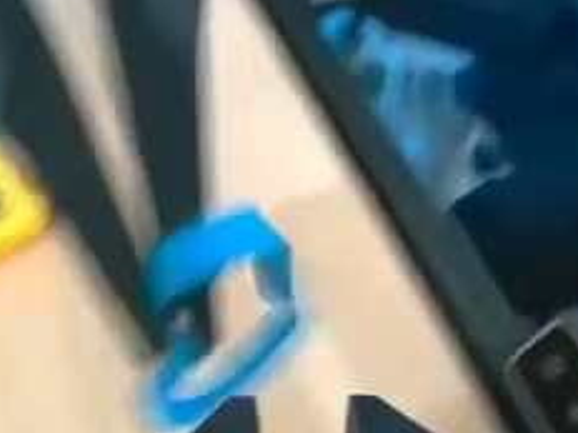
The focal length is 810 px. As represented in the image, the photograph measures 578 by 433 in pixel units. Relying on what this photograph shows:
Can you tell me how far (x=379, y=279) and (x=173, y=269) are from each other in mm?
247

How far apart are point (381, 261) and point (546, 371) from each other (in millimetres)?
85

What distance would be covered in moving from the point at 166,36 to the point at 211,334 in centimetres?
3.9

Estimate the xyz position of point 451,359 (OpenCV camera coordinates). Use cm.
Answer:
(6.5, 5.8, 32.9)

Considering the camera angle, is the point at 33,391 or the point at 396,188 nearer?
the point at 33,391

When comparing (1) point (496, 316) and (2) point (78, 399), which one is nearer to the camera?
(2) point (78, 399)

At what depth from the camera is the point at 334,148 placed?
383mm

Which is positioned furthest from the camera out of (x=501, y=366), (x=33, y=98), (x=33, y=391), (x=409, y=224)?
(x=409, y=224)

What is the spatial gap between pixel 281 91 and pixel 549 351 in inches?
7.04

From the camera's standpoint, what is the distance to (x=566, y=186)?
720 mm

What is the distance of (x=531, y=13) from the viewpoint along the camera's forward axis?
2.831 ft

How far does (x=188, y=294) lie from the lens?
10.5 cm

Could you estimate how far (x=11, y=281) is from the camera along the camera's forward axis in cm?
30.4

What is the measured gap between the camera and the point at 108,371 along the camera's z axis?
29.1 centimetres

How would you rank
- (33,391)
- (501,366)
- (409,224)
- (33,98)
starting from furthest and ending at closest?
(409,224)
(501,366)
(33,391)
(33,98)

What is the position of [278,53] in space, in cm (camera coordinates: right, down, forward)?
(-0.6, -8.0, 41.4)

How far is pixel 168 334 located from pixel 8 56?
4.1 centimetres

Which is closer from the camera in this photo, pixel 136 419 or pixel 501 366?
pixel 136 419

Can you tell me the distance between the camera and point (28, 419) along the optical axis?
27.3 centimetres

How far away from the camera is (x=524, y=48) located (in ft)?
2.935

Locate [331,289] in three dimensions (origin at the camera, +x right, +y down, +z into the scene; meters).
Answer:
(0.017, 0.030, 0.336)

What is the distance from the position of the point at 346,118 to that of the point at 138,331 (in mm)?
295

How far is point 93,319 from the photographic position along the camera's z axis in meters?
0.302
